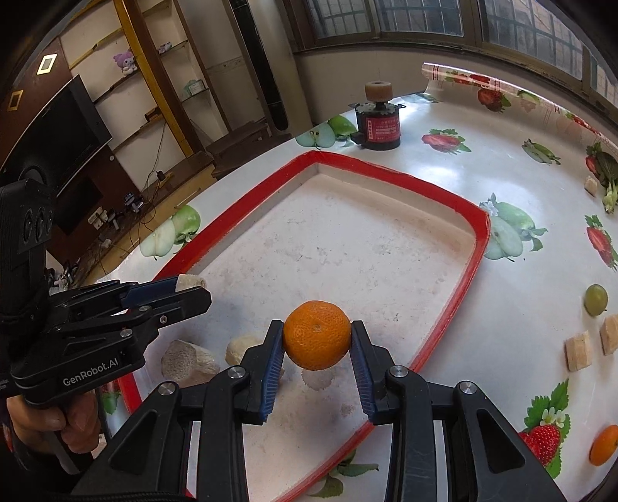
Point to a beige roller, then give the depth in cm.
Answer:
(378, 92), 21.6 cm

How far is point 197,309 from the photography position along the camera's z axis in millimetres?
141

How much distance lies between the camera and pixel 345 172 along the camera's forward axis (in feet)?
0.773

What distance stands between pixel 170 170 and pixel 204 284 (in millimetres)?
1987

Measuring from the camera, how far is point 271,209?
0.804 ft

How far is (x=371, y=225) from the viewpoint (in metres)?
0.199

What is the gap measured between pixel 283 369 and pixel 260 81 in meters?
1.883

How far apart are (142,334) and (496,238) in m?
0.264

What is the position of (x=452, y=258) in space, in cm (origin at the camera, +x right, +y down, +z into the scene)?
(10.6, -0.6, 16.3)

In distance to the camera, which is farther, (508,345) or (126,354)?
(508,345)

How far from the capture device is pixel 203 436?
45 mm

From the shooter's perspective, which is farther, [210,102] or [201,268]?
[210,102]

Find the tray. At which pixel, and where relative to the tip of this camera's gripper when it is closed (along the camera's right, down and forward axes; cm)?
(473, 263), offset (10.6, -3.8, 0.6)

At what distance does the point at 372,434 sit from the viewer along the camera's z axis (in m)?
0.111

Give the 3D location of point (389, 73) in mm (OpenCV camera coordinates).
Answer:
(450, -1165, 1035)

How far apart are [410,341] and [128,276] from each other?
0.312 m

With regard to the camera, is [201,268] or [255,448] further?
[201,268]

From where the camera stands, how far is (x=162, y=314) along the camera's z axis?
0.369ft

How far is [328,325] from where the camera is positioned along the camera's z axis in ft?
0.346

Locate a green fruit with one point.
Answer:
(596, 300)
